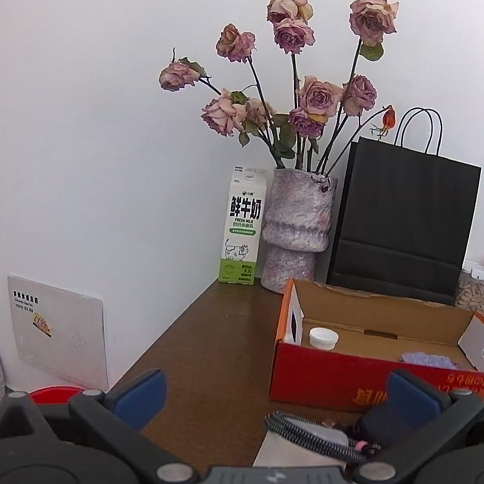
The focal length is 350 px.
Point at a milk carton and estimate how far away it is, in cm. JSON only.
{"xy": [239, 245], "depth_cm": 65.8}
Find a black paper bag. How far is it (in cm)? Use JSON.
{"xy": [407, 205], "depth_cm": 59.2}
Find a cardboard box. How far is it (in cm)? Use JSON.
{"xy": [376, 328], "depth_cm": 53.5}
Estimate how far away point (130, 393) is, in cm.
10.5
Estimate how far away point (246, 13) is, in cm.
60.4
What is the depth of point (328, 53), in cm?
61.5
